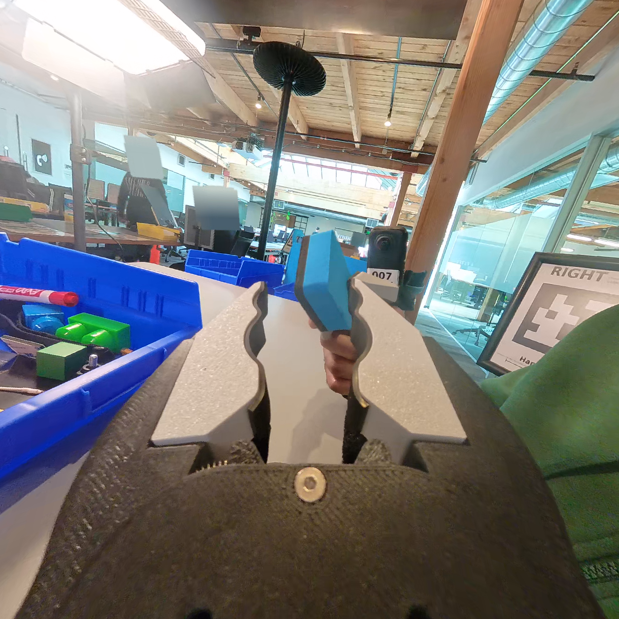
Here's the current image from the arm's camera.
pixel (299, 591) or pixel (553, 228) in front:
Pixel (299, 591).
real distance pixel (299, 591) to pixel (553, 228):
11.3 feet.
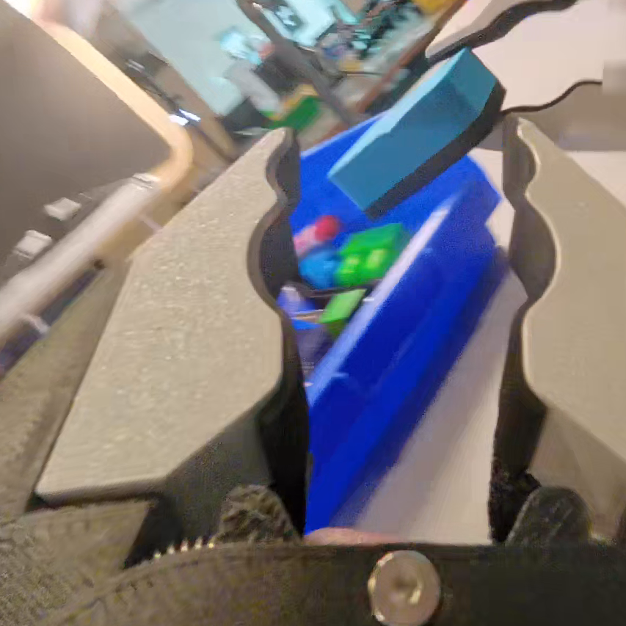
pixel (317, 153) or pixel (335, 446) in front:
Pixel (335, 446).
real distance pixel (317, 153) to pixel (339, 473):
0.7 feet.
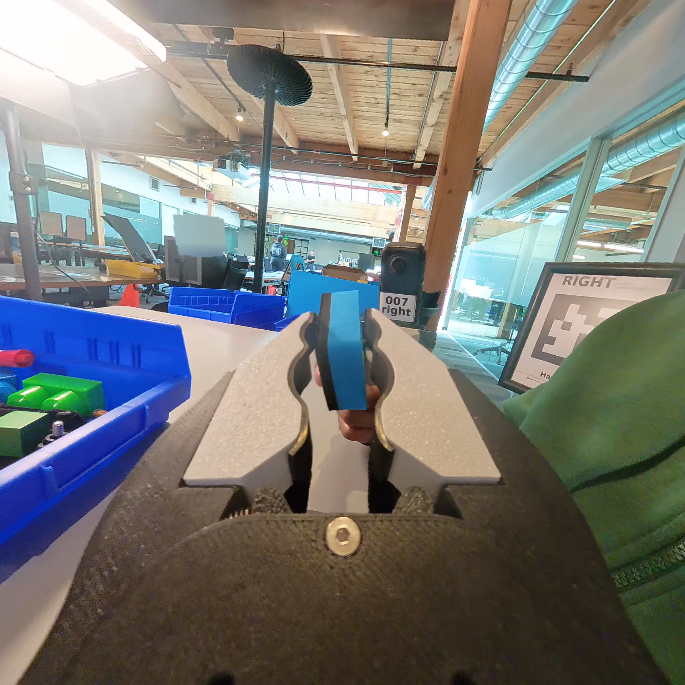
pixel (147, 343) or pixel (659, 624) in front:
Pixel (659, 624).
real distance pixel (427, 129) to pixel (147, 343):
16.9 feet.
